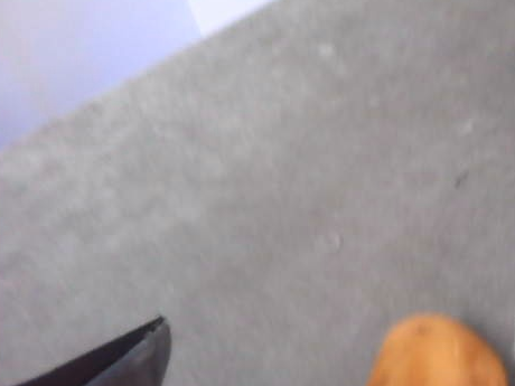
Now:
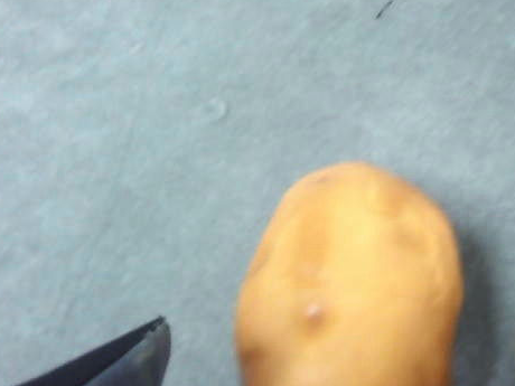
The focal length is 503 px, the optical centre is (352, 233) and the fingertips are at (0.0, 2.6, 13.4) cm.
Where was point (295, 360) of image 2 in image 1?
out of view
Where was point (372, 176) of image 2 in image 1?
[454, 334]
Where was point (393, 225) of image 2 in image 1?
[469, 374]
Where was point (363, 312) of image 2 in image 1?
out of view
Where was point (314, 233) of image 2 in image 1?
[418, 372]
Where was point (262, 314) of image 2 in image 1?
out of view
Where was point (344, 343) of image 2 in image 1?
out of view
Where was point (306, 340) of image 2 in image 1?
out of view
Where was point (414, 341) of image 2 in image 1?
out of view
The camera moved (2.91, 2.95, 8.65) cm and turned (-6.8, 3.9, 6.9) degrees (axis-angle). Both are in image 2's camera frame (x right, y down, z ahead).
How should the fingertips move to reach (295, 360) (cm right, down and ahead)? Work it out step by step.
Same point in image 1: out of view, so can't triangulate
Depth by eye ≈ 12.1 cm
Right of the camera = (x - centre x) * depth / focal length = (295 - 352) * 12.1 / 503 = -1.4 cm
Down from the camera = (y - centre y) * depth / focal length = (360 - 233) * 12.1 / 503 = 3.1 cm
Offset = (right, down, depth) - fingertips = (-1.4, 3.1, 12.1) - (0.0, 2.6, 13.4) = (-1.4, 0.5, -1.3) cm
Between the fingers? yes
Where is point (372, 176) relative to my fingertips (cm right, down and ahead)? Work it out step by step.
Same point in image 1: (454, 334)
Lens distortion: small
Corrected for the turn = (454, 334) rotated by (6.8, -3.9, -6.9) degrees = (425, 262)
Disparity in y = 262 - 176 = 86 px
Pixels from centre = 262 - 233 = 29 px
Depth = (focal length * move down - pixels from centre * move ahead) / disparity = (503 * 2.95 - 29 * 8.65) / 86 = (1483.85 - 250.85) / 86 = 1233 / 86 = 14.3 cm
Right of the camera = (x - centre x) * depth / focal length = (372 - 352) * 14.3 / 503 = 0.6 cm
Down from the camera = (y - centre y) * depth / focal length = (176 - 233) * 14.3 / 503 = -1.6 cm
Offset = (right, down, depth) - fingertips = (0.6, -1.6, 14.3) - (0.0, 2.6, 13.4) = (0.6, -4.2, 0.9) cm
Between the fingers? no
